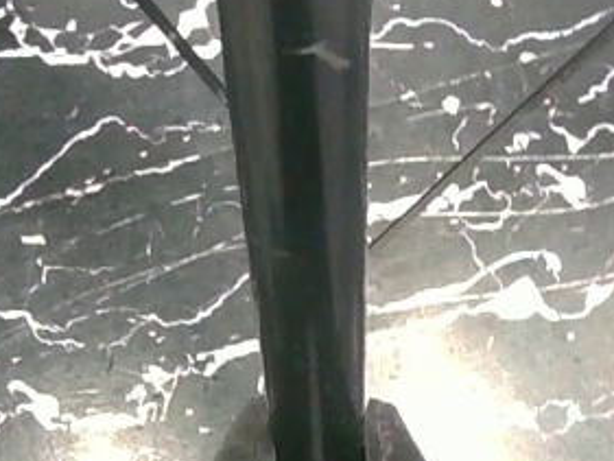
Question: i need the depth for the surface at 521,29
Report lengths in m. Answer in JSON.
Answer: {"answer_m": 0.343}

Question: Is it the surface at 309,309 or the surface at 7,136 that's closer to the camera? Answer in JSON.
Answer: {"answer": "surface at 309,309"}

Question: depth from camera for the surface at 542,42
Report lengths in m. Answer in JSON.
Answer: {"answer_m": 0.342}

